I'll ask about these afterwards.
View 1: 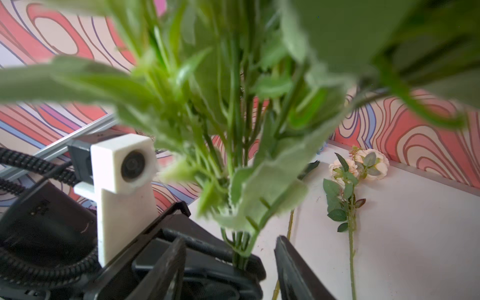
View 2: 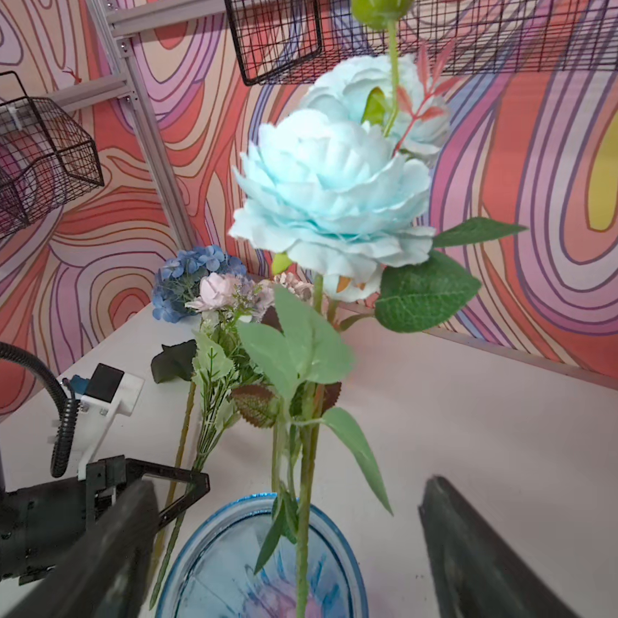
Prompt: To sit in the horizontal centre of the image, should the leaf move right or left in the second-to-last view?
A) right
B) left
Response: B

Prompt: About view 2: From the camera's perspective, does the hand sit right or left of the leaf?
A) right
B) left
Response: B

